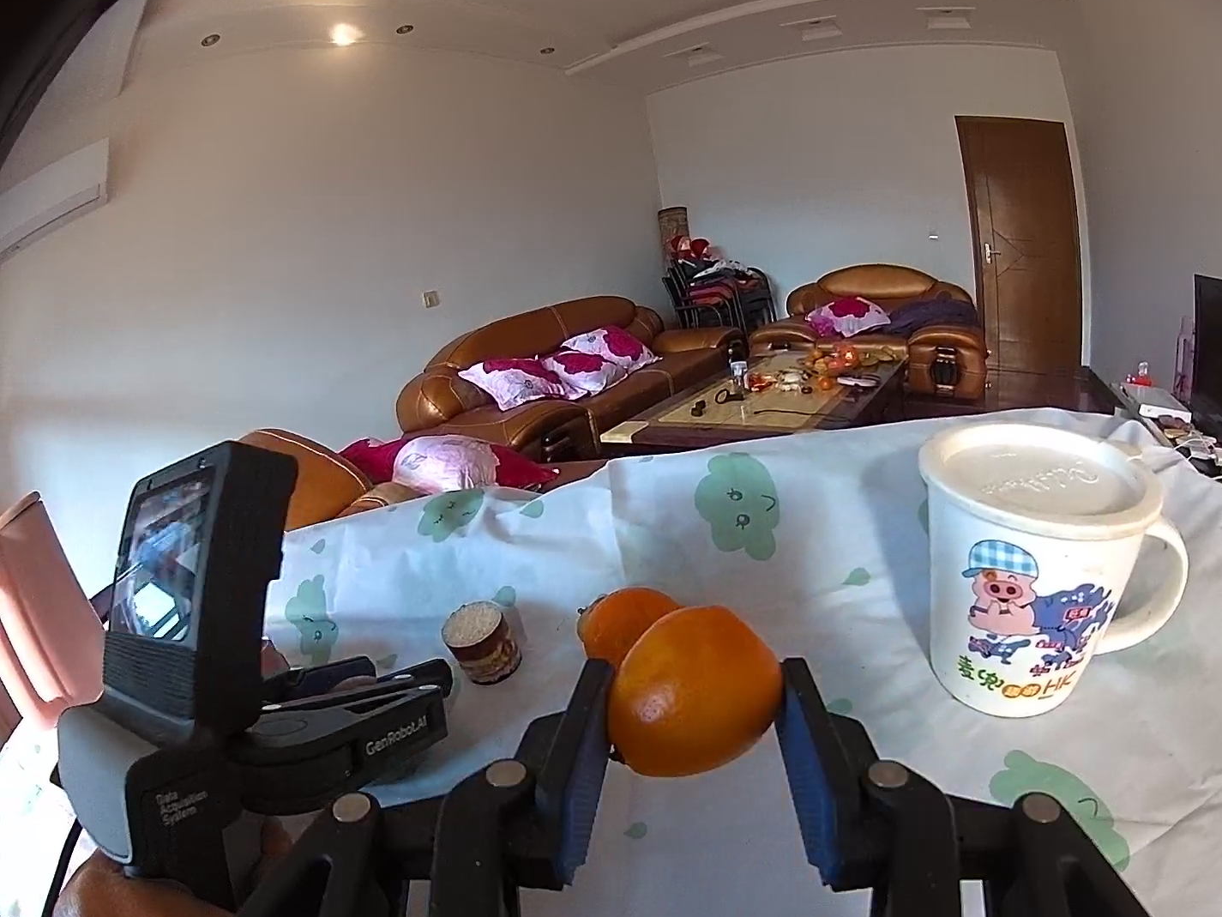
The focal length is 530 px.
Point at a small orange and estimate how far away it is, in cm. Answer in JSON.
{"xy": [696, 688], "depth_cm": 10.0}
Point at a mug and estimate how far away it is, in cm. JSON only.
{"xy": [1039, 517], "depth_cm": 13.2}
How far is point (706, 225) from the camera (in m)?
3.96
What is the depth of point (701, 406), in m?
1.81
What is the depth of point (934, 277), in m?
3.40
